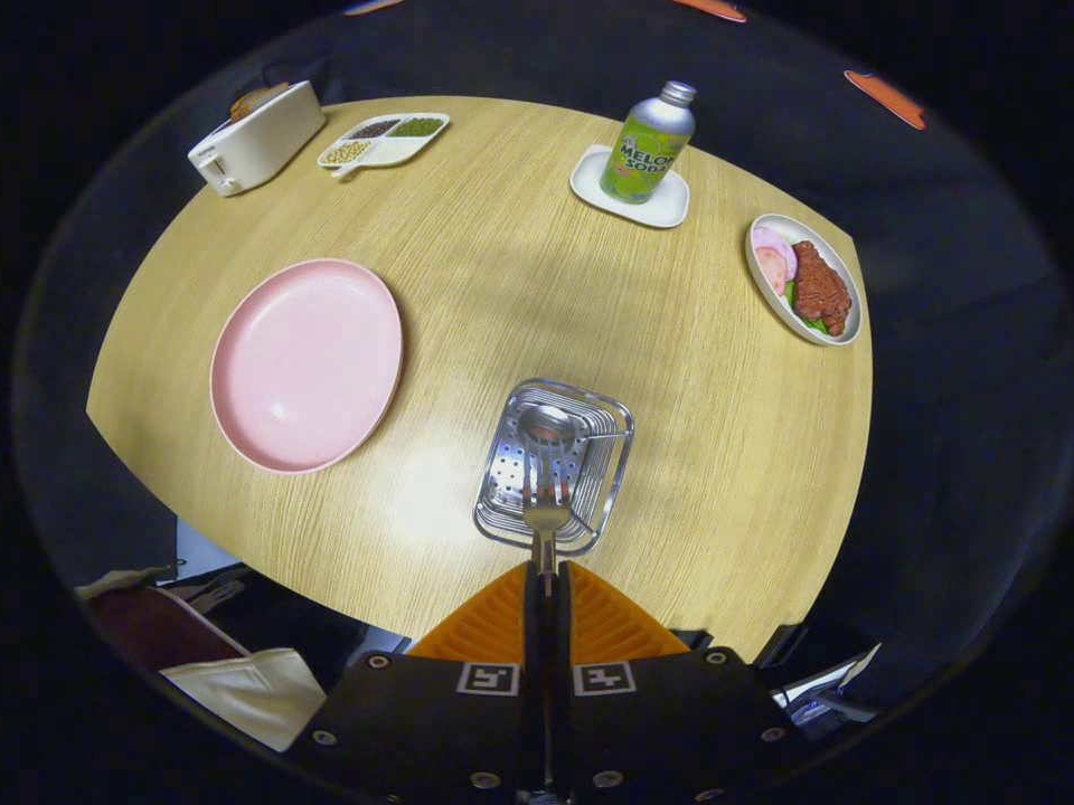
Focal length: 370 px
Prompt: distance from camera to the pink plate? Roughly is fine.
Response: 272 mm.

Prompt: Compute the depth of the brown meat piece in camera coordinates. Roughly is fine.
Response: 308 mm.

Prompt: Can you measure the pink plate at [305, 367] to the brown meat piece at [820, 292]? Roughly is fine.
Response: 539 mm.

